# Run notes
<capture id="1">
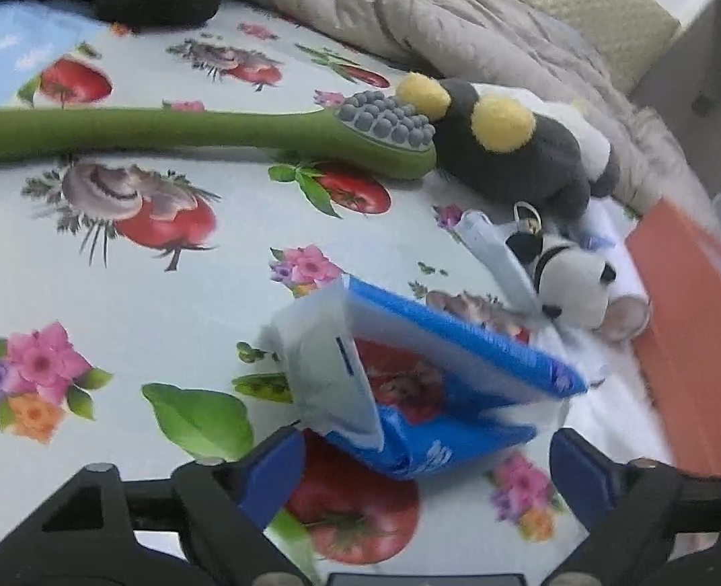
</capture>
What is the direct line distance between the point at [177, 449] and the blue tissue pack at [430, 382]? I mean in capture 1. 4.2 inches
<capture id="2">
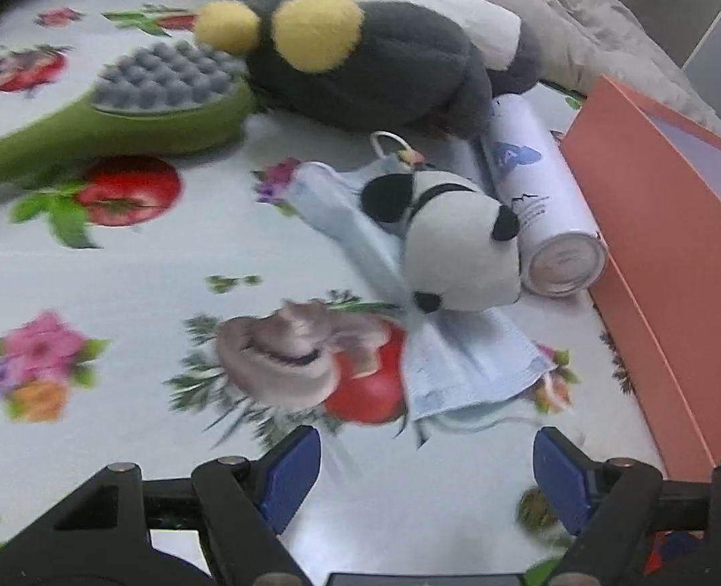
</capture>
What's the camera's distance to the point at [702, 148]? That's 15.4 inches.
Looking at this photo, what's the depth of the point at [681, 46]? Depth: 59.3 inches.
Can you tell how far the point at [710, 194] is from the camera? It's 9.3 inches away.
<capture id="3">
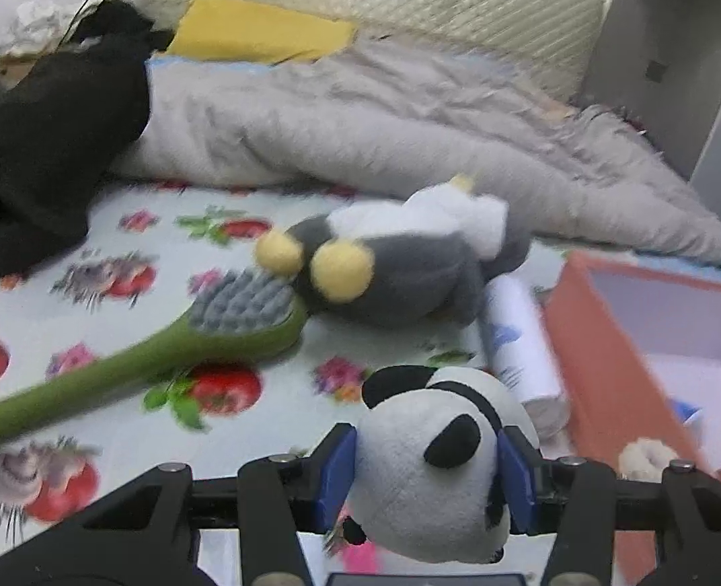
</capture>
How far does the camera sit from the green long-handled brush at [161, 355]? About 15.8 inches from the camera.
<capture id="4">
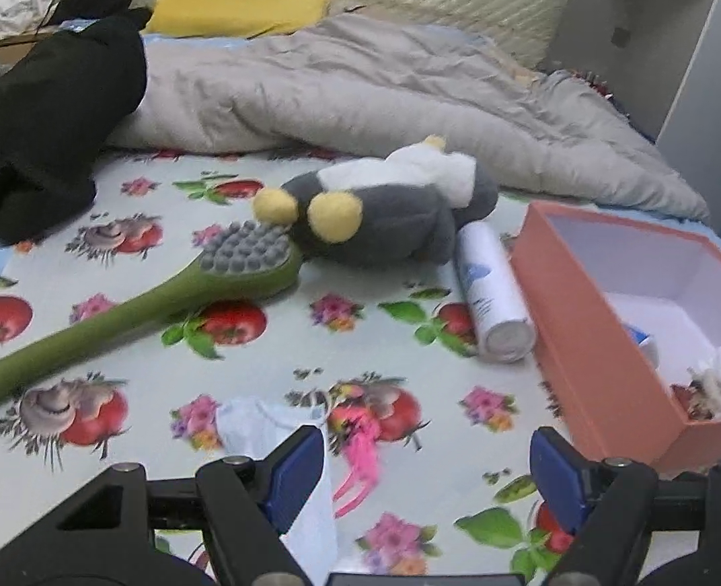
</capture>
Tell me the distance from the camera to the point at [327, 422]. Maybe 15.9 inches.
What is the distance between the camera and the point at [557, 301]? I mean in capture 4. Approximately 18.8 inches.
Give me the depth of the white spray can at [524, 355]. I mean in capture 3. 17.1 inches or so.
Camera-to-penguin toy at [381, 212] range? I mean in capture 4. That's 19.2 inches.
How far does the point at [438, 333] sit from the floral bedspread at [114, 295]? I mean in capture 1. Straight line: 6.2 inches.
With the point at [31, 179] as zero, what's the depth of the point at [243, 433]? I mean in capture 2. I'd say -2.2 inches.
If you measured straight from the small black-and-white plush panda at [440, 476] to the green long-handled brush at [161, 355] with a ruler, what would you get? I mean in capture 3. Around 13.1 inches, point to point.
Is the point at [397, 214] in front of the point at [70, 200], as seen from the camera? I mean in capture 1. No.
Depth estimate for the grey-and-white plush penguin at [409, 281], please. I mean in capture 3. Around 16.7 inches.
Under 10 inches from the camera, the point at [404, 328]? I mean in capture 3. No.
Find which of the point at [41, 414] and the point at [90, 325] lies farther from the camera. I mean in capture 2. The point at [90, 325] is the farther one.
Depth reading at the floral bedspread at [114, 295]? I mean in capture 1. It's roughly 8.9 inches from the lens.
